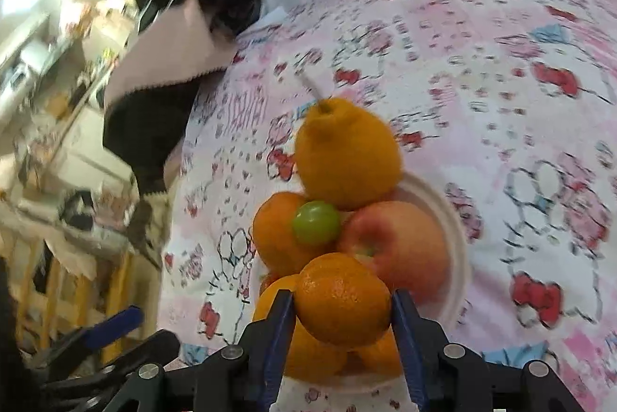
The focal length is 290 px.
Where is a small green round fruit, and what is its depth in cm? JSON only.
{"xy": [316, 223], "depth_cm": 19.6}
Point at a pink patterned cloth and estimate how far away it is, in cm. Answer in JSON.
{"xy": [541, 60], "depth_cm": 22.0}
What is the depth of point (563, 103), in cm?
19.7
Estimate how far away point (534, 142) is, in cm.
21.0
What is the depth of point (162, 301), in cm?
37.3
